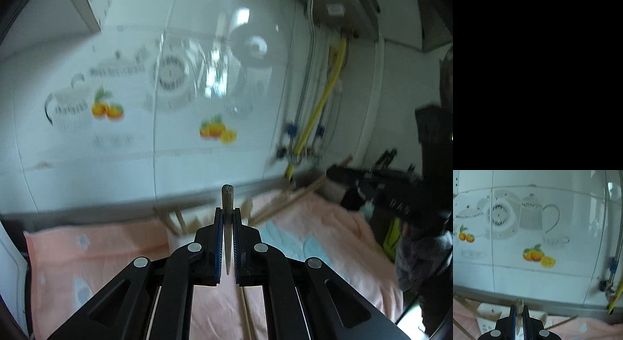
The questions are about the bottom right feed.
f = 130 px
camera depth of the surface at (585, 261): 15 inches
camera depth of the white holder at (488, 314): 13 inches
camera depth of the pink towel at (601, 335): 15 inches
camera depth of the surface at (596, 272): 15 inches
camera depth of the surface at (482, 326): 11 inches
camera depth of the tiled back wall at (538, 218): 14 inches
